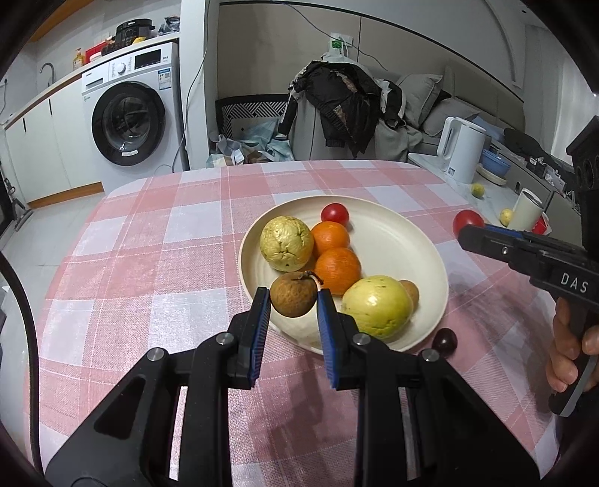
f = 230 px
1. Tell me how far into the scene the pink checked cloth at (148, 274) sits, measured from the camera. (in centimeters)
about 19.9 cm
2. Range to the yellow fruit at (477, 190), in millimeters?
about 546 mm
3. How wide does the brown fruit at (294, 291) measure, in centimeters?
about 2.4 cm
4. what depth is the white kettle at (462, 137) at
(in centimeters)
about 56.9 cm
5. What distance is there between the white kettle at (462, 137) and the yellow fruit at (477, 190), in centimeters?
about 18.7 cm
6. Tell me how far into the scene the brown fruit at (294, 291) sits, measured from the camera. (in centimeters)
about 11.2 cm
